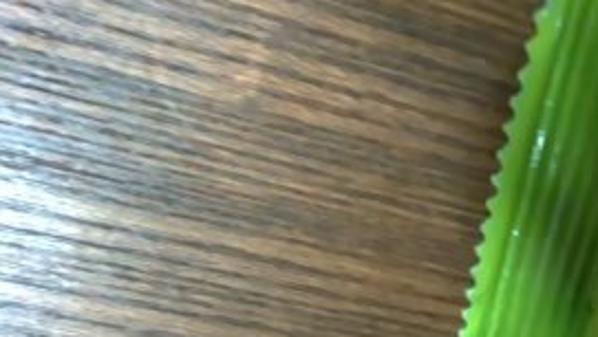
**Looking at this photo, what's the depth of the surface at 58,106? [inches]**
Around 3 inches.

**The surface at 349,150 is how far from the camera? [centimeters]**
Around 8 centimeters.

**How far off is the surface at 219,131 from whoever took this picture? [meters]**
Around 0.08 meters.

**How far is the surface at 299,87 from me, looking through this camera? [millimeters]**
Around 75 millimeters.

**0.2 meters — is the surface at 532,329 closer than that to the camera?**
Yep.

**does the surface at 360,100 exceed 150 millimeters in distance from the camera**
Nope.

